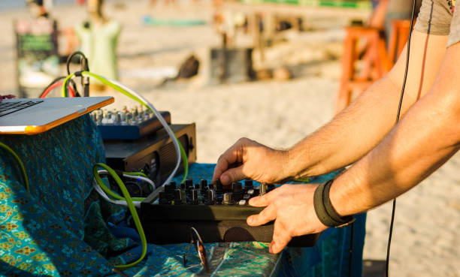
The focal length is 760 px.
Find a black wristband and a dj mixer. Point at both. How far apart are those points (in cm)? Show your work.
Black wristband: at (328, 208), depth ≈ 115.9 cm
Dj mixer: at (207, 214), depth ≈ 121.0 cm
Difference in the image plane ≈ 18.4 cm
Depth difference = 121.0 - 115.9 = 5.1 cm
Total distance = sqrt(difference in the image plane^2 + depth difference^2) = sqrt(18.4^2 + 5.1^2) = 19.1 cm
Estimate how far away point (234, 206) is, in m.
1.208
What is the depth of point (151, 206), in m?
1.221
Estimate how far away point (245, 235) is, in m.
1.222
